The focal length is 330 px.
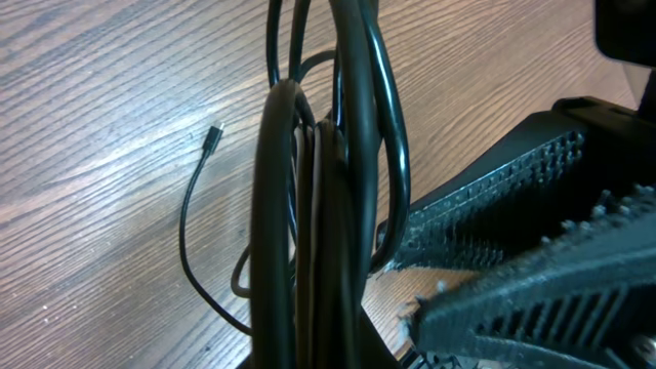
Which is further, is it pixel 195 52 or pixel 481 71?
pixel 481 71

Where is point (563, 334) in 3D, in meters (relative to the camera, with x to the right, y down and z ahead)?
(0.063, 0.040, 0.089)

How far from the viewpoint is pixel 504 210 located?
0.118 meters

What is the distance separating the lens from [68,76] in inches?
10.93

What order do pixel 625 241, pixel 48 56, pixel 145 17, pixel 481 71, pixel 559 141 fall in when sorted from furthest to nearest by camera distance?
pixel 481 71 > pixel 145 17 > pixel 48 56 > pixel 559 141 > pixel 625 241

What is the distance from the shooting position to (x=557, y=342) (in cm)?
9.0

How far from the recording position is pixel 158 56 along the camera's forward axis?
1.003 feet

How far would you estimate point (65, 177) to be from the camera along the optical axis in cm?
27.5

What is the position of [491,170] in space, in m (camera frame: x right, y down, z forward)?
(0.054, -0.005, 0.110)

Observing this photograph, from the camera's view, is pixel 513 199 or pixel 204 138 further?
pixel 204 138

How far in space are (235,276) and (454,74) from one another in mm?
379

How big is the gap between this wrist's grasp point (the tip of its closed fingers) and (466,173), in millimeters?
63

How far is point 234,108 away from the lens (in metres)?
0.333

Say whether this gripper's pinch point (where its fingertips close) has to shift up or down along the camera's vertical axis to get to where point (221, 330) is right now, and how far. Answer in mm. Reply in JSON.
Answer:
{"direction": "down", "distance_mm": 108}

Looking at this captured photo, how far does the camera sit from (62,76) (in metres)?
0.276

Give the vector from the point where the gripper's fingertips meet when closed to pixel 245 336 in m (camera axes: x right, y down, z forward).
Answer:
(-0.083, 0.118, 0.237)

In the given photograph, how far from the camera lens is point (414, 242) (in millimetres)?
115

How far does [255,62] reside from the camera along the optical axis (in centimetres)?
34.3

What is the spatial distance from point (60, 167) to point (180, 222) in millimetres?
105

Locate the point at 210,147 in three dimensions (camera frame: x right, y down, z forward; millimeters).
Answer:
(-114, -37, 322)

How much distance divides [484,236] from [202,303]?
0.280m

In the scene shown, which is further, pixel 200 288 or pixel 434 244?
pixel 200 288

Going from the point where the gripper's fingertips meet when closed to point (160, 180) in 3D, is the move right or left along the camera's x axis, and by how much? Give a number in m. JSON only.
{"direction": "left", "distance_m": 0.153}

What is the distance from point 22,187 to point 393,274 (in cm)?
36.9

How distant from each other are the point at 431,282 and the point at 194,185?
31.0 cm

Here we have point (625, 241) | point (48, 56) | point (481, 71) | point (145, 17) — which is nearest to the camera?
point (625, 241)
